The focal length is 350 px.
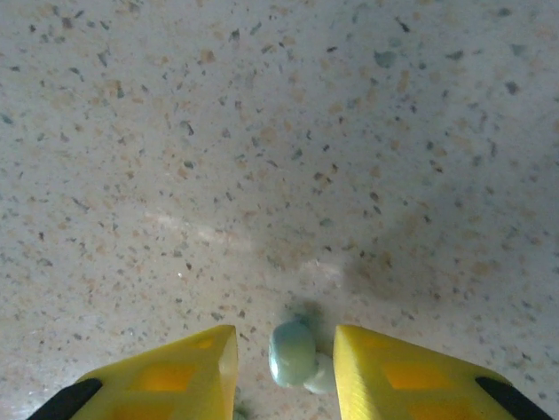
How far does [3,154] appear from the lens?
0.380 feet

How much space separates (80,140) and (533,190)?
124 millimetres

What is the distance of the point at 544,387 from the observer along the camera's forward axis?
10.0cm

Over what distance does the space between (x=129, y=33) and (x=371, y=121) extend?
0.215 feet

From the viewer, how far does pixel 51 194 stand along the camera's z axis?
0.118 m

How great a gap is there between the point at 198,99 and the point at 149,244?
52 mm

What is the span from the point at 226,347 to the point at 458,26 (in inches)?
3.35

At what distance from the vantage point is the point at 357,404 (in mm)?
68

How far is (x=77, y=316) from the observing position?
0.461ft

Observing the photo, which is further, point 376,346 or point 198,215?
point 198,215

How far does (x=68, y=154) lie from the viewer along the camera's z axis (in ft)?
0.358

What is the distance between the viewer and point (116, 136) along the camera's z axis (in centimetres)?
10.2

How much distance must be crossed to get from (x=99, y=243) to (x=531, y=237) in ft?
0.428

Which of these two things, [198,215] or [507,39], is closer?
[507,39]

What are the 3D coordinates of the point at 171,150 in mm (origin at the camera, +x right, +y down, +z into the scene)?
(-31, -17, 100)

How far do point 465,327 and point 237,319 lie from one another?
71 millimetres

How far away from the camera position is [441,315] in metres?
0.099

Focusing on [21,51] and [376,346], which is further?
[21,51]

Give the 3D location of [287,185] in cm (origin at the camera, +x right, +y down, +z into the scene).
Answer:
(0.2, -0.7, 9.5)

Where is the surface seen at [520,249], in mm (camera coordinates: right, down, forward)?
(60, 10, 86)

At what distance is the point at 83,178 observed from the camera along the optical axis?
0.111 m
